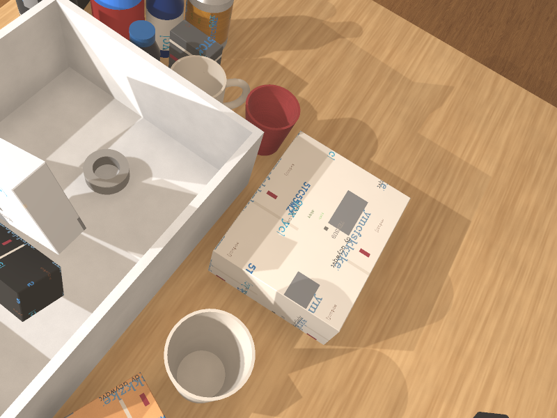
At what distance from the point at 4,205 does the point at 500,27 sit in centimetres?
242.0

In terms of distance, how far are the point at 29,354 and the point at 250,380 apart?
0.235 m

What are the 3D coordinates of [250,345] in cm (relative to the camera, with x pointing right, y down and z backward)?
(-2.6, 12.7, -51.5)

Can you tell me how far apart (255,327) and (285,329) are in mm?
36

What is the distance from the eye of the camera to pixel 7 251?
0.518 meters

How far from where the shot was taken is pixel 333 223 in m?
0.647

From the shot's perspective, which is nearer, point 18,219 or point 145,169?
point 18,219

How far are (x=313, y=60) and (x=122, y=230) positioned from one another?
39.4cm

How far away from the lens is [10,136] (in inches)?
26.82

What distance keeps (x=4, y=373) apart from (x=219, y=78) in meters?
0.417

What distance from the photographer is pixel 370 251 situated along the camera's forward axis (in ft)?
2.101

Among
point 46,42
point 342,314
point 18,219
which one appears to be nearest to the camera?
point 18,219

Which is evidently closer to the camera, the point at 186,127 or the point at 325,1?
the point at 186,127

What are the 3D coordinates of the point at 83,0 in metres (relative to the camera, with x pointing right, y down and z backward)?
(-0.278, -0.296, -0.784)

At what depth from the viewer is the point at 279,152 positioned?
75.4cm

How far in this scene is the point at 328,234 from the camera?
63.9 cm

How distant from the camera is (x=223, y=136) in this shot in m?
0.652

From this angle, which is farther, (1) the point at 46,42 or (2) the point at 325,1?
(2) the point at 325,1

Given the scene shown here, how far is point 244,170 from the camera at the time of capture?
0.647 metres

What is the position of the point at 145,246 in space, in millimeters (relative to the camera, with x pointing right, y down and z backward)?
(-158, 44, -653)

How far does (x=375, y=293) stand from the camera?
68.9cm

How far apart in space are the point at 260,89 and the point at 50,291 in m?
0.352

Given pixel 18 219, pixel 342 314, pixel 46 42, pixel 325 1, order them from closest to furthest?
pixel 18 219, pixel 342 314, pixel 46 42, pixel 325 1
